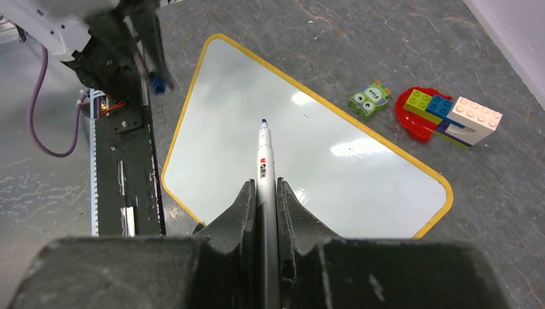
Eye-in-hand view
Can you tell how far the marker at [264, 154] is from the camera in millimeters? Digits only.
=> 156
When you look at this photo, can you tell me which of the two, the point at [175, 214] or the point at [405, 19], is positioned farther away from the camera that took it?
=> point at [405, 19]
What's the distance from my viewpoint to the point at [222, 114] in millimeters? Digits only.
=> 381
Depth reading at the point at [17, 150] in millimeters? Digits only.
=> 573
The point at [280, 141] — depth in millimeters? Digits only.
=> 343
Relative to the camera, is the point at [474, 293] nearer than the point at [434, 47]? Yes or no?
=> yes
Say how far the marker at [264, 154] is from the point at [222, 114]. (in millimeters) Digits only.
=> 240
